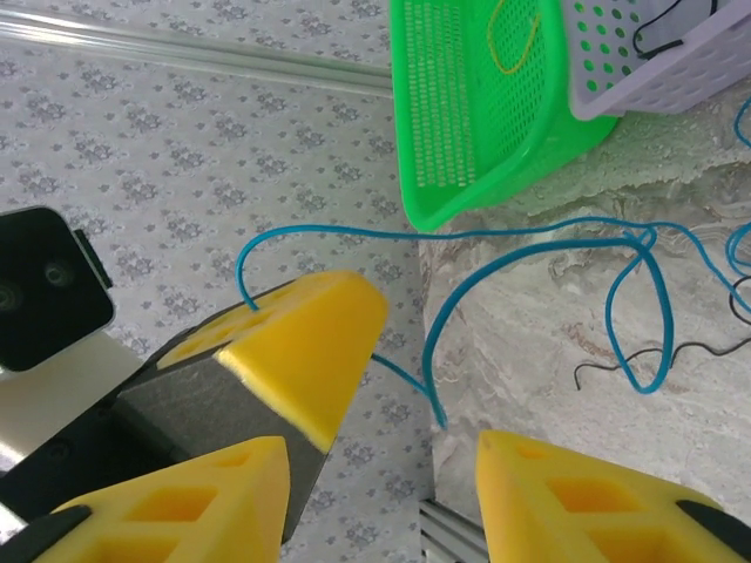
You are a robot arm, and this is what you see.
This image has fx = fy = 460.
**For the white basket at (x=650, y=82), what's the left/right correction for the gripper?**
5.8 inches to the right

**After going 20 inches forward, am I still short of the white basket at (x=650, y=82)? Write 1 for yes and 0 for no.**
0

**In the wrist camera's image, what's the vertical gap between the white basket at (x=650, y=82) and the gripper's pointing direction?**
2.6 inches up

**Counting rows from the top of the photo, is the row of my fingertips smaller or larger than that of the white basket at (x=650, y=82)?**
larger

